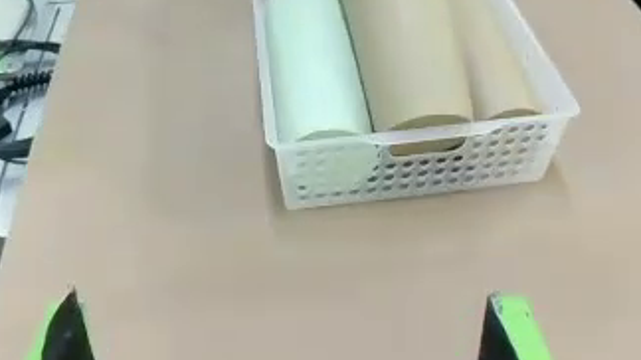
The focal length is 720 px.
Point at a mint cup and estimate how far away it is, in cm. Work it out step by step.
Location: (319, 60)
Opposite edges: (268, 63), (350, 51)
Apparent size = √((350 - 268)² + (63 - 51)²) = 83 px
Physical size ≈ 6.0 cm
Distance from the camera = focal length × physical size / apparent size = 720 × 6.0 / 83 = 52.0 cm
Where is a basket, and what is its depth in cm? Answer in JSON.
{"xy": [416, 163], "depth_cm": 47.4}
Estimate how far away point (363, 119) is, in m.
0.470
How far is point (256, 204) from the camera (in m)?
0.503
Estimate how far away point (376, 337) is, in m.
0.415
